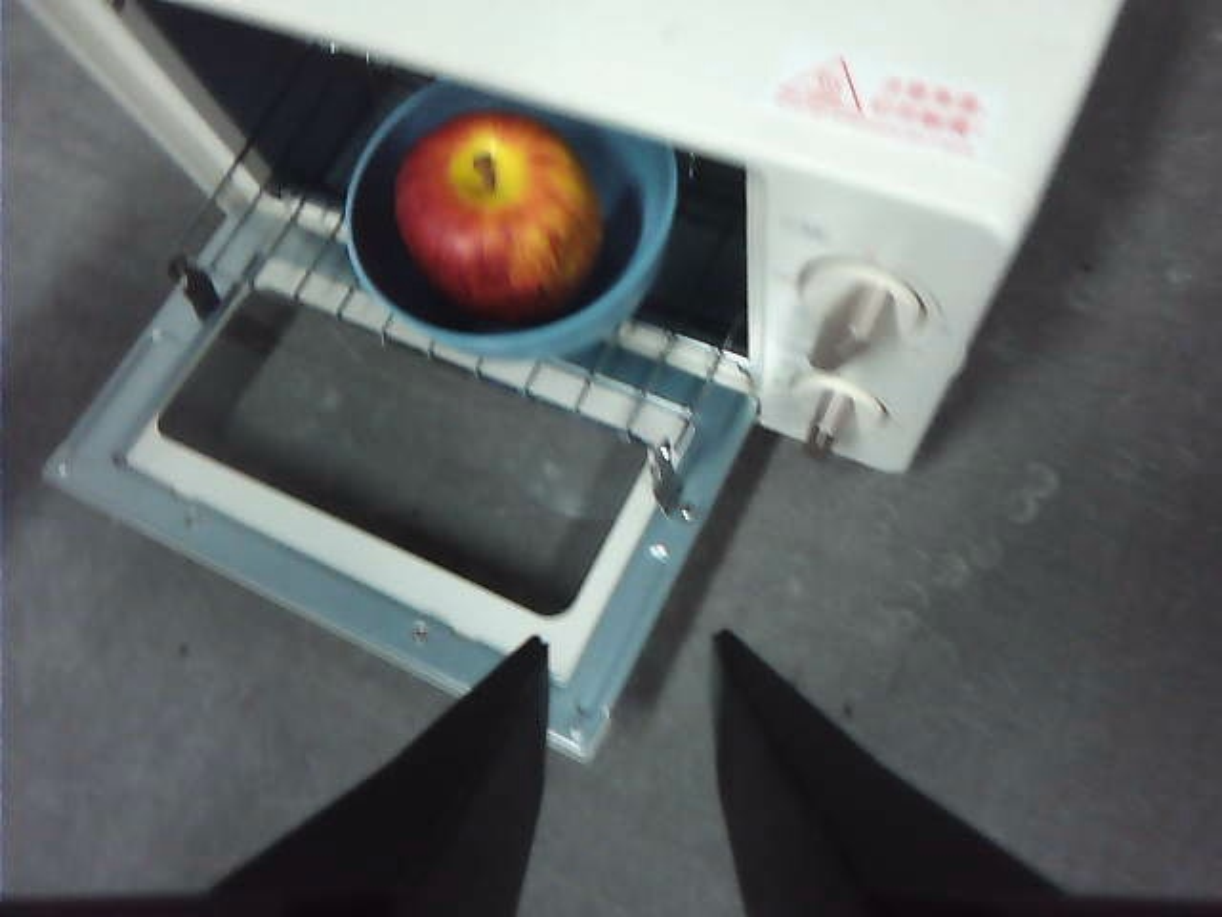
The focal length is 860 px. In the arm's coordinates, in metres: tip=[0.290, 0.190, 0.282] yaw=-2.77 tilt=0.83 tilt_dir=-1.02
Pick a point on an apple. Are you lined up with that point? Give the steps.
Apple: pixel (497, 211)
Spot straight below the gripper: (743, 793)
Gap right in the image ≈ -0.064 m
Gap up in the image ≈ 0.172 m
Image right, in the arm's axes = (cos(yaw), sin(yaw)) = (cos(-2.77), sin(-2.77)) = (-0.932, -0.363)
Image up, in the arm's axes = (-sin(yaw), cos(yaw)) = (0.363, -0.932)
Move = gap right × image right + gap up × image up = -0.064 × (-0.932, -0.363) + 0.172 × (0.363, -0.932) = (0.122, -0.137) m
Target = tip + move = (0.290, 0.190) + (0.122, -0.137) = (0.412, 0.053) m
Length of the move = √(0.122² + (-0.137)²) = 0.183 m
Lined up (within 0.02 m)? 0.183 ≥ 0.02, so no
